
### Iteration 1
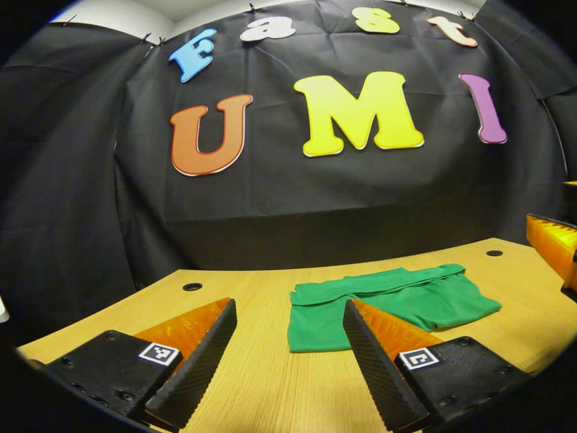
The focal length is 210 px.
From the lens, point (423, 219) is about 0.49 m away.
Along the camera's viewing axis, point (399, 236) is 0.51 m out.
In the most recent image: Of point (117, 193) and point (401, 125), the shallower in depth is point (401, 125).

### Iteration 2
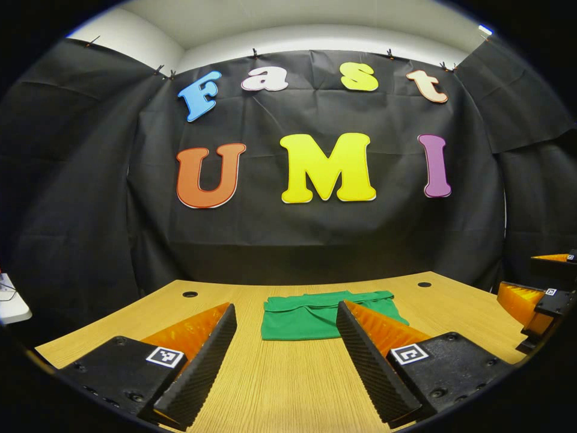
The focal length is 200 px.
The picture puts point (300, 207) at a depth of 0.67 m.
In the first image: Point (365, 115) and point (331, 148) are 0.15 m apart.
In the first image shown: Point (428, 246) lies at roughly 0.50 m from the camera.
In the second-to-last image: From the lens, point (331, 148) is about 0.51 m away.
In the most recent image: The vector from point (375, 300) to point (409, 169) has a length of 0.56 m.
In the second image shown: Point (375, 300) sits 0.46 m from the camera.
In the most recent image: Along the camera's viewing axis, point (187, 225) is 0.68 m out.
